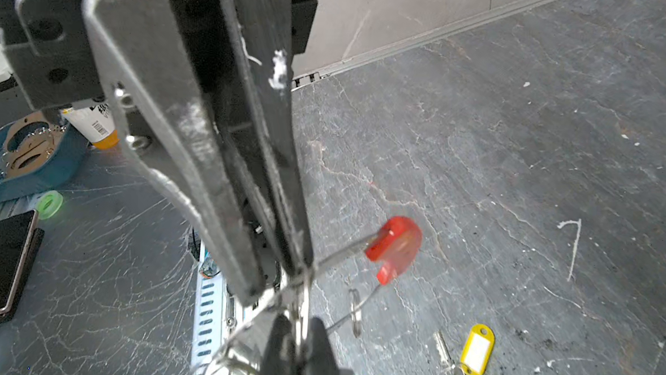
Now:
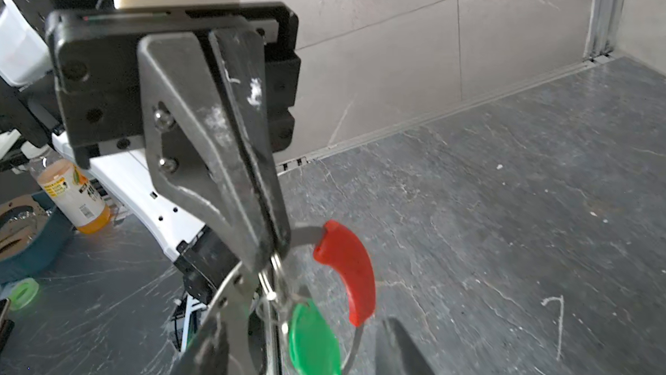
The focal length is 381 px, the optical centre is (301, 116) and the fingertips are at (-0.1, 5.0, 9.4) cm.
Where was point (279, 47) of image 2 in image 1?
out of view
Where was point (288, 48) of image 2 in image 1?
out of view
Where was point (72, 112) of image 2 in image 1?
[31, 74]
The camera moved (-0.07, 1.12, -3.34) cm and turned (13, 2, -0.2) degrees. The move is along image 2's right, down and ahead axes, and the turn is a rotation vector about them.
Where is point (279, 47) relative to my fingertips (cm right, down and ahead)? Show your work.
Match in image 1: out of view, so can't triangulate
Estimated depth: about 18.3 cm
Right of the camera: about -1.1 cm
Down from the camera: about -3.1 cm
From the fingertips = (right, down, depth) - fingertips = (-1.1, -3.1, 18.3) - (-0.1, 5.0, 9.4) = (-1.0, -8.1, 8.9) cm
Between the fingers? no
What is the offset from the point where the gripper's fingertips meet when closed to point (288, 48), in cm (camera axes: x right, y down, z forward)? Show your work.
Match in image 1: out of view, so can't triangulate
Estimated depth: about 18.4 cm
Right of the camera: about -0.6 cm
Down from the camera: about -3.0 cm
From the fingertips = (right, down, depth) - fingertips = (-0.6, -3.0, 18.4) - (-0.1, 5.0, 9.4) = (-0.5, -8.0, 9.0) cm
Between the fingers? no
